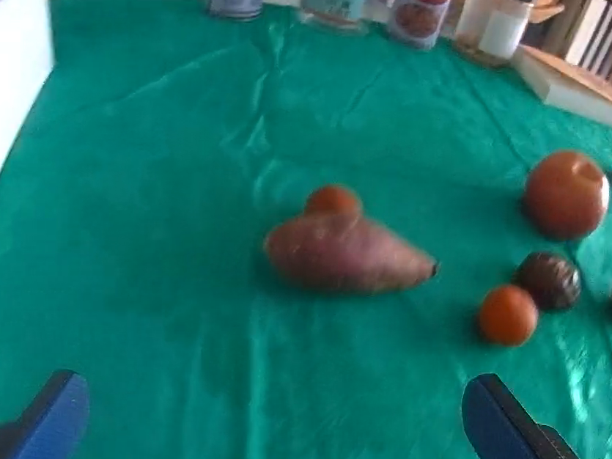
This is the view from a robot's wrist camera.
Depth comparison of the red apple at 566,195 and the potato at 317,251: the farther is the red apple.
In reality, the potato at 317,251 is four centimetres wide.
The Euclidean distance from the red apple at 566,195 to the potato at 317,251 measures twenty centimetres.
